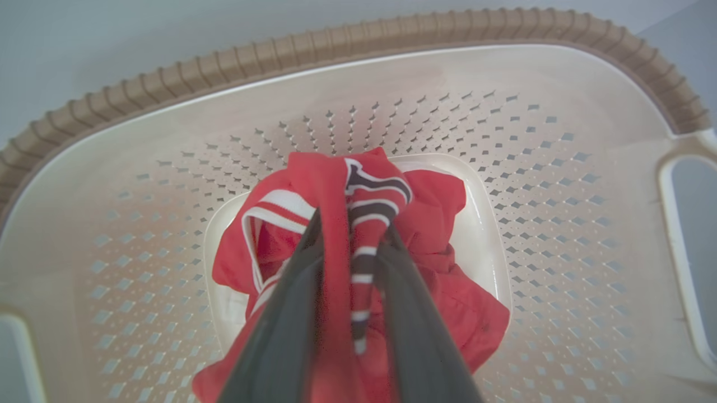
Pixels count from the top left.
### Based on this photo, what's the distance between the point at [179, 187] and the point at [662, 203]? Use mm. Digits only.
271

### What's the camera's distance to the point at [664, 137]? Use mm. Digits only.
124

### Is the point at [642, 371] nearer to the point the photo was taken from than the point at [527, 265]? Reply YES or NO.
YES.

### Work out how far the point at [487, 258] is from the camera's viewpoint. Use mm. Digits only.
265

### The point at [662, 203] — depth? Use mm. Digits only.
132

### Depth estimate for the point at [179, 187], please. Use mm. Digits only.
174

